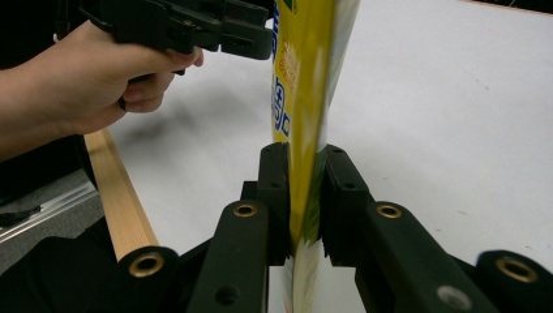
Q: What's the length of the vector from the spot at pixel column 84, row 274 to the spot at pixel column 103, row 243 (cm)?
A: 3.1 cm
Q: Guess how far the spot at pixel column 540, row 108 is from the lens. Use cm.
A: 24.0 cm
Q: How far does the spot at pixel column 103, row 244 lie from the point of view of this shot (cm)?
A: 25.2 cm
